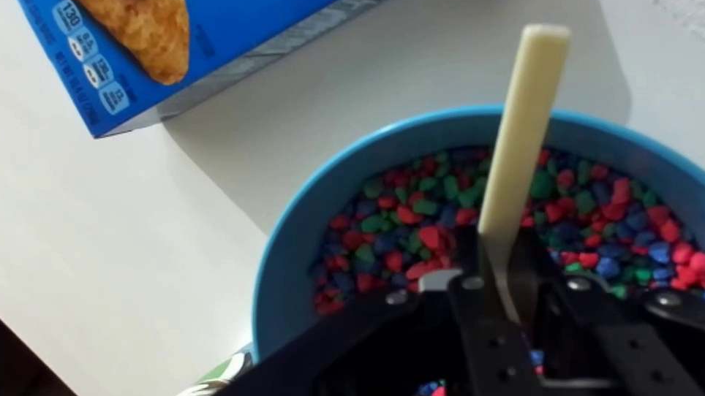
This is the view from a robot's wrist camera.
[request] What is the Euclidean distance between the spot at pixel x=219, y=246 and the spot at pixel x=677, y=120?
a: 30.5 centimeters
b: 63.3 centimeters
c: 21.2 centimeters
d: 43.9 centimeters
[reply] c
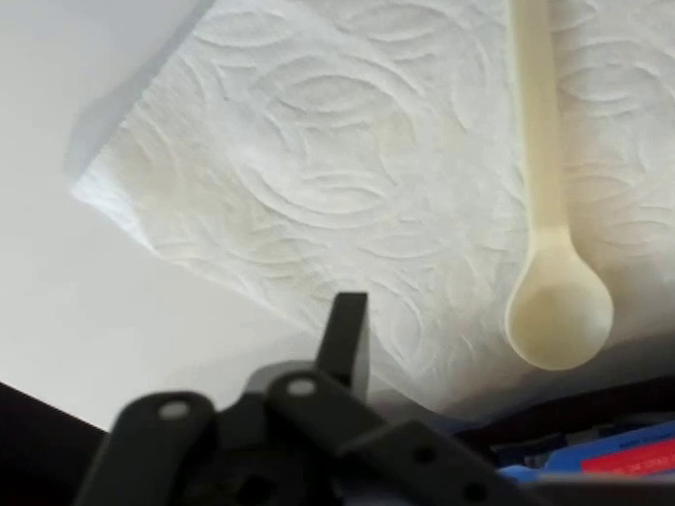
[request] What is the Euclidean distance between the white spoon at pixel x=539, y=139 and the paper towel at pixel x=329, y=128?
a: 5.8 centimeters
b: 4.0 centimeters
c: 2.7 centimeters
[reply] a
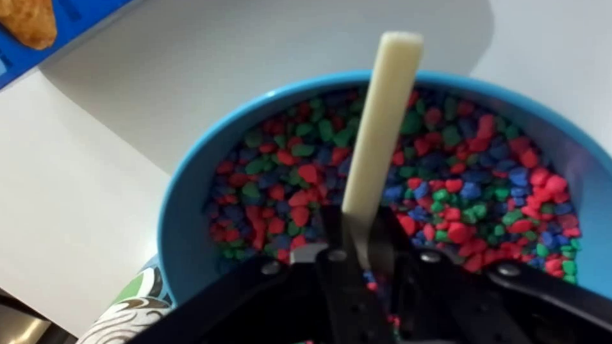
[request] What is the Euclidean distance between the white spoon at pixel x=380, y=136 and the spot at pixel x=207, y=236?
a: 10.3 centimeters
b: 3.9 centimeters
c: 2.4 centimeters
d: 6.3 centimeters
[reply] a
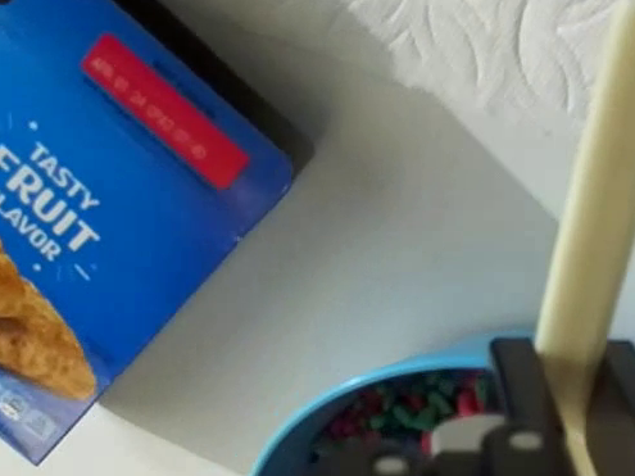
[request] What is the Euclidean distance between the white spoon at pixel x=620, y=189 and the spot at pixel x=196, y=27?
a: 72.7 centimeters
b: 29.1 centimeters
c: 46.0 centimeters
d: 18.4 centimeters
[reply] d
